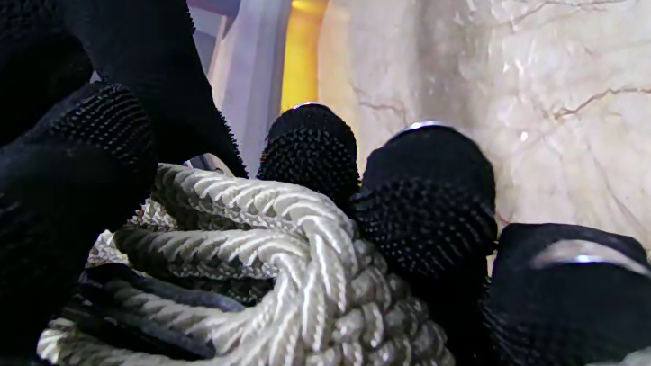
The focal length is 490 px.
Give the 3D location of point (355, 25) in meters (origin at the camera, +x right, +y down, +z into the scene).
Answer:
(0.038, -0.206, 0.645)

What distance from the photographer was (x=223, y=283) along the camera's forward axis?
86 mm

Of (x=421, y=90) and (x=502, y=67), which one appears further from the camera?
(x=421, y=90)

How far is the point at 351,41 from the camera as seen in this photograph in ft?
2.095

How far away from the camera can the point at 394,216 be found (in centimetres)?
7.8

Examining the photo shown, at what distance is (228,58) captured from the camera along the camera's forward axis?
0.753 metres

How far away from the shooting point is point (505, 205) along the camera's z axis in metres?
0.262

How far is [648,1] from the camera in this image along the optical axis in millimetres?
198

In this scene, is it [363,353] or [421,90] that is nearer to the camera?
[363,353]

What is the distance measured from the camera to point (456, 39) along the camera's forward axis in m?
0.353

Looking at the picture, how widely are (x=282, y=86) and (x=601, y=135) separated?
0.594 metres

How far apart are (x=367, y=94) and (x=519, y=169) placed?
0.975 feet

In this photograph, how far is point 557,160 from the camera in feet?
0.757

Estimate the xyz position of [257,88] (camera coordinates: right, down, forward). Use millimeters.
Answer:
(-103, -142, 737)

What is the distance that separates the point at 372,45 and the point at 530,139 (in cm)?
33.2

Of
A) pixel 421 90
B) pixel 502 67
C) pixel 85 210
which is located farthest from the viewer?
pixel 421 90

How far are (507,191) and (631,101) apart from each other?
7.9 centimetres

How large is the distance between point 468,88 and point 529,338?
0.902ft

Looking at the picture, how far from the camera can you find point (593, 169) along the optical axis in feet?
0.684

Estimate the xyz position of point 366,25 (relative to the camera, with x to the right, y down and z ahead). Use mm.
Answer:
(48, -186, 586)

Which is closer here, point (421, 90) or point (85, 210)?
point (85, 210)

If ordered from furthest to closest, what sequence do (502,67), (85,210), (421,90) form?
(421,90) > (502,67) > (85,210)
